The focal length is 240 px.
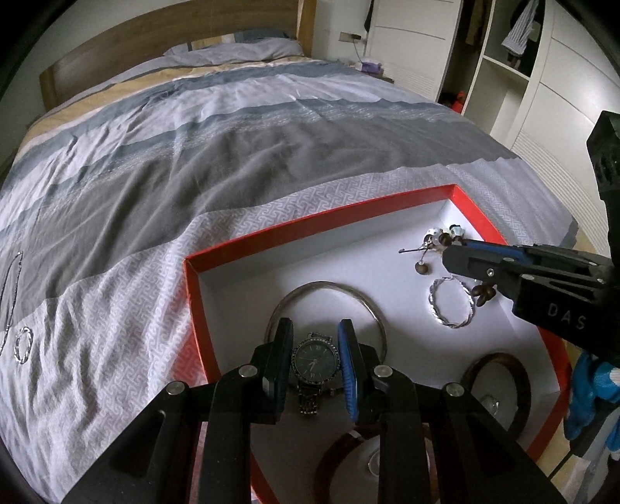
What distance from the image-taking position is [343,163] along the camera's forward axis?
8.77 inches

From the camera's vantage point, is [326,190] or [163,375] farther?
[326,190]

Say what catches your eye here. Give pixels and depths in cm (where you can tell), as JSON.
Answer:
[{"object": "bed", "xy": [155, 163], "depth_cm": 21.8}, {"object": "loose earrings", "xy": [421, 256], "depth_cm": 16.7}, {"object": "twisted silver ring", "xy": [452, 304]}, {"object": "thin metal bangle", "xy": [372, 310]}, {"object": "chain", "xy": [15, 291]}, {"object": "wristwatch", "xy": [315, 363], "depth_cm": 10.7}]

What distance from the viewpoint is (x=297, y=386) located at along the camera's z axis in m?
0.112

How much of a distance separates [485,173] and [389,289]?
0.891 ft

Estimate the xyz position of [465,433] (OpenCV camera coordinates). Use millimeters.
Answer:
(42, 47, 44)

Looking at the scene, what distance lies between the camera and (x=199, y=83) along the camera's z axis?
0.513 m

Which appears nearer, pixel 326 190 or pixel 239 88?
pixel 326 190

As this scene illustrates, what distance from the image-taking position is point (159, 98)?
43.7cm

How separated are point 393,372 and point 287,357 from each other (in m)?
0.047

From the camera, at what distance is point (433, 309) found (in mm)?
143

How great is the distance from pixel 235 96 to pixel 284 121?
21.2cm

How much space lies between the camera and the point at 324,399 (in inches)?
4.35

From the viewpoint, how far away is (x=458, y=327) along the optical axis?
0.451ft

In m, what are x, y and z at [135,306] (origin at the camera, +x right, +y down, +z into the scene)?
(-0.118, 0.028, 0.123)

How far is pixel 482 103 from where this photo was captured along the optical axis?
0.925 m

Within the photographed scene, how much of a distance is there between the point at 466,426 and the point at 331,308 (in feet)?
0.334

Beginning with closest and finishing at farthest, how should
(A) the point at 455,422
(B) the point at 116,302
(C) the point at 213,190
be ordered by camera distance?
(A) the point at 455,422
(B) the point at 116,302
(C) the point at 213,190
